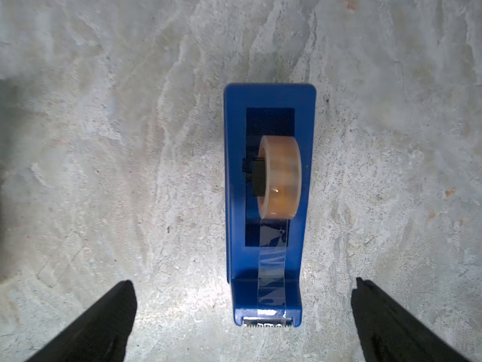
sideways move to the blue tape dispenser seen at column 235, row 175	left by 0.3cm
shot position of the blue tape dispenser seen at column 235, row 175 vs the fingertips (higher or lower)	higher
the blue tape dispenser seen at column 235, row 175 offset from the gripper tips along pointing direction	7.0cm
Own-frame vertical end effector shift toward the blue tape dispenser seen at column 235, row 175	up
